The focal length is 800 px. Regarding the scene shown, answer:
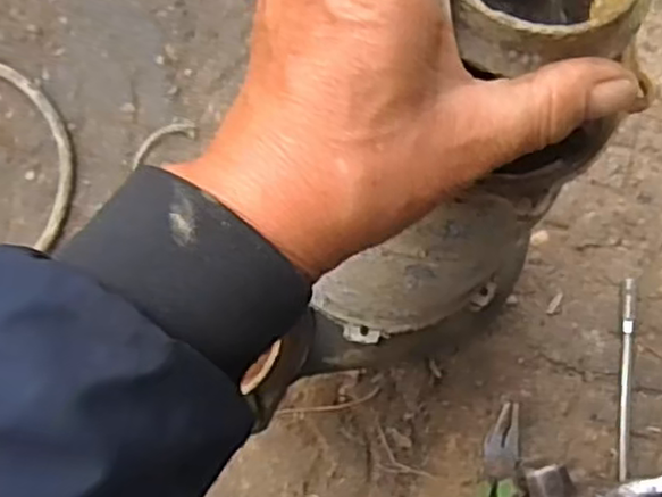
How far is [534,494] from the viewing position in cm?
63.0

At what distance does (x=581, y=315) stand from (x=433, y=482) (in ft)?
0.643

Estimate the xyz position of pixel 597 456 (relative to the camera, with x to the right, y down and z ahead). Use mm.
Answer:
(233, 182, 660)

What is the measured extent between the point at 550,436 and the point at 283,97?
512 mm

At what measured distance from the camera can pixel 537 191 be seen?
0.309 metres

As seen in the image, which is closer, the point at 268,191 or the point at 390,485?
the point at 268,191

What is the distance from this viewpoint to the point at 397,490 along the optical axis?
2.220 feet

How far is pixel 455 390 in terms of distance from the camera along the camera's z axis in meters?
0.682

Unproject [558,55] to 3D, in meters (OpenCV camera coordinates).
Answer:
(0.075, -0.063, 0.258)

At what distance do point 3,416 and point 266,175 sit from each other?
0.095 m

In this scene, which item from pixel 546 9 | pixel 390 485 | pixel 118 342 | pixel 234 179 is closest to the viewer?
pixel 118 342

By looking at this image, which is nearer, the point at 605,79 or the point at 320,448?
the point at 605,79

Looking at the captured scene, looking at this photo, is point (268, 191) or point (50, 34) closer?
point (268, 191)

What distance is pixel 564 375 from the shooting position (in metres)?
0.671

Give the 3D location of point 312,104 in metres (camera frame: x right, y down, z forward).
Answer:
(-0.004, -0.042, 0.242)

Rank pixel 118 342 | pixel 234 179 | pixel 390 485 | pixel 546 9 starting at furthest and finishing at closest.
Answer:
pixel 390 485 → pixel 546 9 → pixel 234 179 → pixel 118 342

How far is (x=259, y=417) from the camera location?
0.569 m

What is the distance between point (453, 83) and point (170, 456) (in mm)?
140

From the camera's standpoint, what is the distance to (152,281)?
0.235 metres

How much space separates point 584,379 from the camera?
66.9 cm

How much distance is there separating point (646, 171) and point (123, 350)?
22.49 inches

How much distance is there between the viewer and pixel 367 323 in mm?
515

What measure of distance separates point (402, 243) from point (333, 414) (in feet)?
1.110
